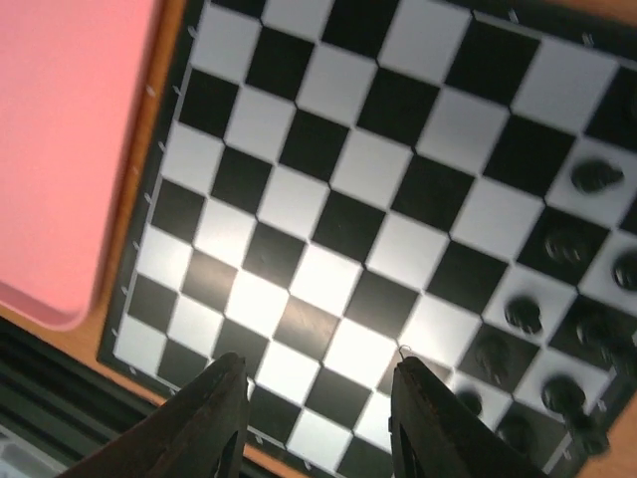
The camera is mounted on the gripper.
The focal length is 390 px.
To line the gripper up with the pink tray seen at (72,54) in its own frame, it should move 15.8 centimeters to the left and 7.1 centimeters up.
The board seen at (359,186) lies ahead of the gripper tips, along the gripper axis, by 11.8 centimeters.
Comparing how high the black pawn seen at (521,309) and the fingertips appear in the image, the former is higher.
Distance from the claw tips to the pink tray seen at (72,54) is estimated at 25.8 centimeters.
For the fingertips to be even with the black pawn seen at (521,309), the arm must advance 8.1 centimeters.
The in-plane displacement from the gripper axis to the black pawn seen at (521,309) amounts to 9.3 centimeters to the right and 3.8 centimeters down.
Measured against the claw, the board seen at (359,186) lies right.
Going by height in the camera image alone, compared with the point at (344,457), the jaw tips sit higher.
